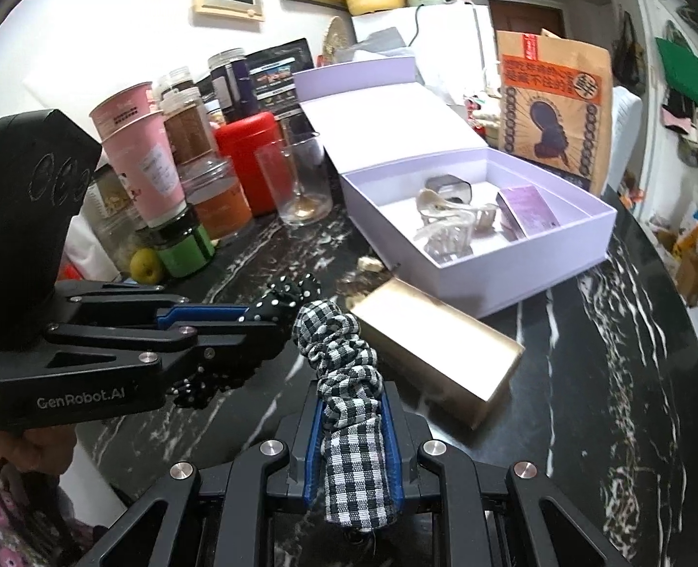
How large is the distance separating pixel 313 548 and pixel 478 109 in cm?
88.5

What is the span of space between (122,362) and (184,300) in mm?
72

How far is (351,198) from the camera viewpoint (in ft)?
1.10

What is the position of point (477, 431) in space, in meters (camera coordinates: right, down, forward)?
(0.074, 0.084, 0.146)

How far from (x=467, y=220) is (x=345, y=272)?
0.12 m

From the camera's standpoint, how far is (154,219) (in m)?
0.30

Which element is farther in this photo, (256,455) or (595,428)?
(595,428)

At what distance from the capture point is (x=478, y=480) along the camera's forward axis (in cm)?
5.9

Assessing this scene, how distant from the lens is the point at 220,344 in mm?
114

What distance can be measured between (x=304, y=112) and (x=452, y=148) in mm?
236

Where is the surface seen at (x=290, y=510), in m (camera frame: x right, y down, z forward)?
(-0.016, 0.059, 0.061)

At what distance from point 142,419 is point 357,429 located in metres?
0.22

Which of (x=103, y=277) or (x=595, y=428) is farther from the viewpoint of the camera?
(x=103, y=277)

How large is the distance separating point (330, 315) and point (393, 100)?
1.469 ft

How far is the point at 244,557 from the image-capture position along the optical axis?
3.6 cm

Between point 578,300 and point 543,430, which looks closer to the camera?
point 543,430

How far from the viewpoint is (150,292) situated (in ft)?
0.47

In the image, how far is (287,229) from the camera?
1.277 feet

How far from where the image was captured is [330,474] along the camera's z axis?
7.7 cm

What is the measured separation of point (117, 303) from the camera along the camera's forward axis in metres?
0.12

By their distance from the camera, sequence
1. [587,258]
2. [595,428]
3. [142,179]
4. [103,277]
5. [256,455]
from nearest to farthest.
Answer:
[256,455]
[595,428]
[587,258]
[142,179]
[103,277]

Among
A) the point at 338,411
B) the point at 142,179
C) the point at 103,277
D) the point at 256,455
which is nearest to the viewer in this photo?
the point at 256,455

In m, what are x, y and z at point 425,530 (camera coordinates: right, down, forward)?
(0.039, 0.122, 0.109)
